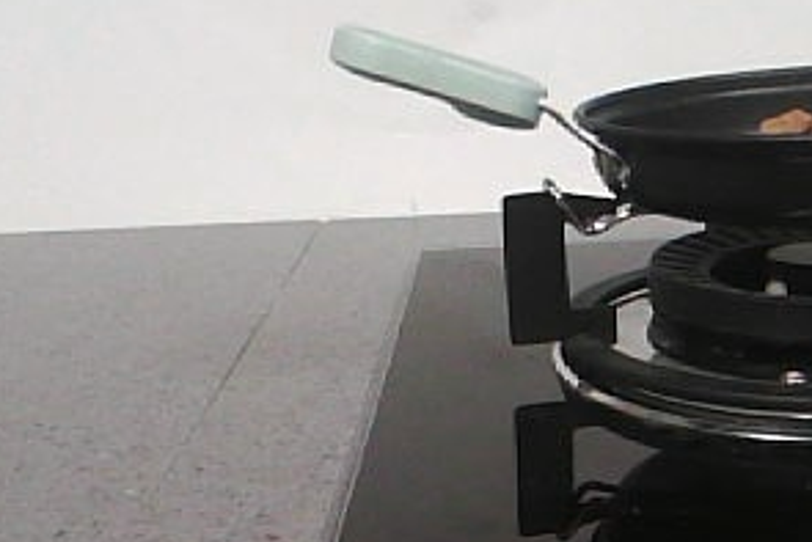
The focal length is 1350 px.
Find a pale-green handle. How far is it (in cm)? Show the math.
Location: (436, 75)
Edges: (331, 41), (553, 115)
Span in the image = sqrt((553 - 331)**2 + (115 - 41)**2) = 234 px
True span ~ 6.8 cm
Depth = focal length * true span / span in the image = 1350 * 6.8 / 234 = 39.2 cm
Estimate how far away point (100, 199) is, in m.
0.720
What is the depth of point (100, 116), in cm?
70.3
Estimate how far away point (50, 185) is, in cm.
71.7
